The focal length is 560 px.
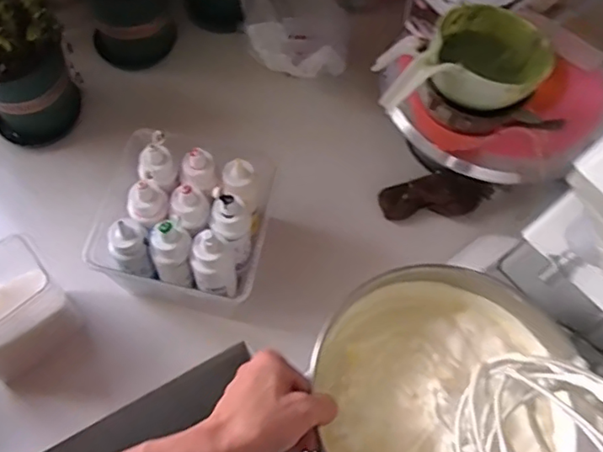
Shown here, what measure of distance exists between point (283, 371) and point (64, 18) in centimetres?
78.6

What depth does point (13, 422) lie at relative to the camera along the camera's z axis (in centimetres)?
68.6

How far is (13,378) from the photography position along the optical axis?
70.3 centimetres

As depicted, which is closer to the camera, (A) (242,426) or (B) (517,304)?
(A) (242,426)

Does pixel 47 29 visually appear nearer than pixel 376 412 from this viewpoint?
No

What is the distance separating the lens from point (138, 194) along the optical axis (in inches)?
25.21

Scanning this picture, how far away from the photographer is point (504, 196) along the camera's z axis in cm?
83.4

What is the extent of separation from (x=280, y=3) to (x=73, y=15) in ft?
1.257

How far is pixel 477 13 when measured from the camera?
647 millimetres

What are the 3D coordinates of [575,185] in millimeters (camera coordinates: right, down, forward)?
(152, -24, 346)

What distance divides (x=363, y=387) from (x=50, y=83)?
571 mm

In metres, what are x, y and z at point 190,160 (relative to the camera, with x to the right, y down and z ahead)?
(-0.133, -0.078, 0.649)

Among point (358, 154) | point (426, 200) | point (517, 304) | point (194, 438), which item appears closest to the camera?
point (194, 438)

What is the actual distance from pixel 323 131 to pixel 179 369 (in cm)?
47.3

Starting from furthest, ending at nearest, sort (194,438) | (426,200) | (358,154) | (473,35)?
(358,154)
(426,200)
(473,35)
(194,438)

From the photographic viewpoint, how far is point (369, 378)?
1.808 feet

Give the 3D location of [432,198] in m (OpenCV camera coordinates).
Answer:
(0.175, -0.041, 0.813)

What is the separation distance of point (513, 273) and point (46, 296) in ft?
1.612

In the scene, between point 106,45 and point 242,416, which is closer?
point 242,416

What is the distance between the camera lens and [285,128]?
988 millimetres

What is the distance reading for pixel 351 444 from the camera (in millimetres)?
520

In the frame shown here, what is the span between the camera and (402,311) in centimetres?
58.0

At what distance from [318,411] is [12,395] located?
44.5cm
